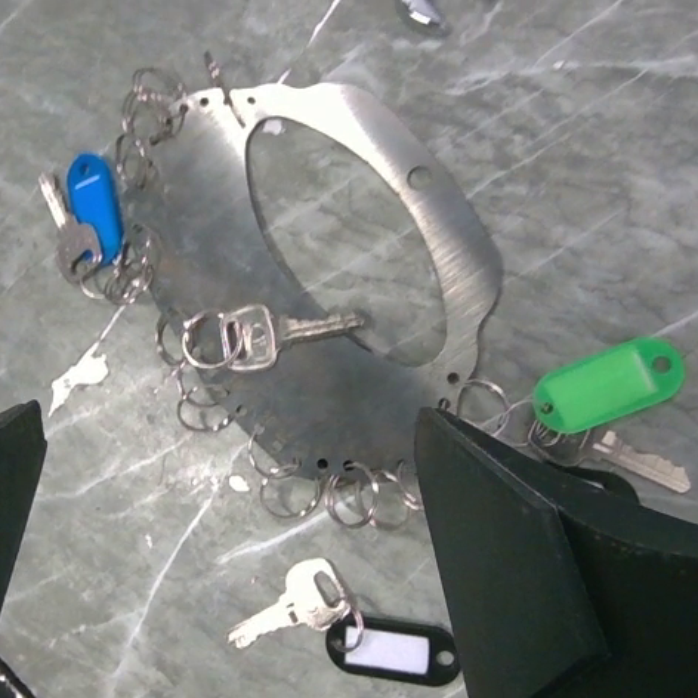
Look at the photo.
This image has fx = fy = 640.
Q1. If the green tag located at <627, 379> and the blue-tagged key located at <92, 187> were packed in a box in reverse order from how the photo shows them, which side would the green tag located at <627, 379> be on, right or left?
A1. left

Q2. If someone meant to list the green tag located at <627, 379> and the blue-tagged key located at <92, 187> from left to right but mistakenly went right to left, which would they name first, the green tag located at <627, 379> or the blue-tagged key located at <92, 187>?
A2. the green tag

